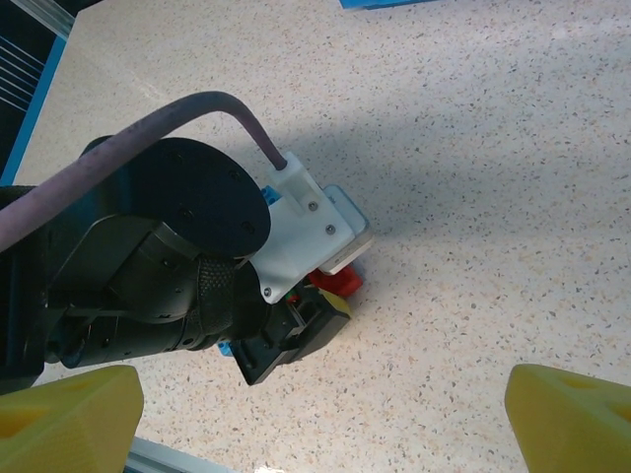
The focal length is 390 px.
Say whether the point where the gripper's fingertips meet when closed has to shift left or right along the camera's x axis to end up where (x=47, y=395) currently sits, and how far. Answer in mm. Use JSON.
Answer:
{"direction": "left", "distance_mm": 53}

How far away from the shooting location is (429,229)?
31.5cm

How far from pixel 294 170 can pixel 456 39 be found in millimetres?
247

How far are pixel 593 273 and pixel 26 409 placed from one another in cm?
30.2

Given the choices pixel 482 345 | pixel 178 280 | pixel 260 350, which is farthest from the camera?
pixel 482 345

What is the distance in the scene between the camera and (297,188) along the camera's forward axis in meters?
0.23

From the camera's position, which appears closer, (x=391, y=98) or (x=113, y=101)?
(x=391, y=98)

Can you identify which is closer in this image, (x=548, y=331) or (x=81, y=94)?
(x=548, y=331)

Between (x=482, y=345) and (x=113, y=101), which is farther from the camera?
(x=113, y=101)

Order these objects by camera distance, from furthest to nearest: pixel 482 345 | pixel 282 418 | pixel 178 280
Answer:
pixel 282 418 → pixel 482 345 → pixel 178 280

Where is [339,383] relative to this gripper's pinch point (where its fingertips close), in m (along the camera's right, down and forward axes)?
(0.017, 0.080, 0.216)

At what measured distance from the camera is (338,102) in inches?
15.72

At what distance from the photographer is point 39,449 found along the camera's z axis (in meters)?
0.06

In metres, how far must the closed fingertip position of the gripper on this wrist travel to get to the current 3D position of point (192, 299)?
0.08

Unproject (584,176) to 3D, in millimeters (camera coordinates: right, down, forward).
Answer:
(193, -46, 276)

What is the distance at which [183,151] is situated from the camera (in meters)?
0.15

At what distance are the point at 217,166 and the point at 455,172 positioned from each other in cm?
22.3

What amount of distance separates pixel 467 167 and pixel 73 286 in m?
0.29

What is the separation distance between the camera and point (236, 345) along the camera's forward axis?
0.26m

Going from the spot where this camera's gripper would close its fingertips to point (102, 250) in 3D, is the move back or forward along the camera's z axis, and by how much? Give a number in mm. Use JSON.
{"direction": "forward", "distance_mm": 37}

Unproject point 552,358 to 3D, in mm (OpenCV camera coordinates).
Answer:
(155, 77, 251)

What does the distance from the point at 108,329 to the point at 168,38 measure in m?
0.56

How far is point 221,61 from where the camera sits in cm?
51.1

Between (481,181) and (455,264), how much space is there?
0.07m

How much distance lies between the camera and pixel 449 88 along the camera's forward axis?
13.66 inches

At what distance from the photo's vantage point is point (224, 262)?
0.14 metres

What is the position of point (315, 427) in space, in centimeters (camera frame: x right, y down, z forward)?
(-0.1, 14.9, 30.6)
